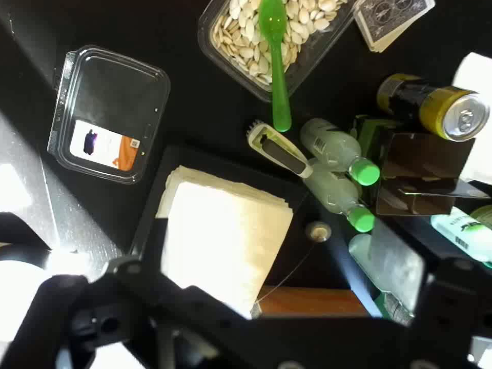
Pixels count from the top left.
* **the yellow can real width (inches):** 1.9
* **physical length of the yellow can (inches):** 5.6
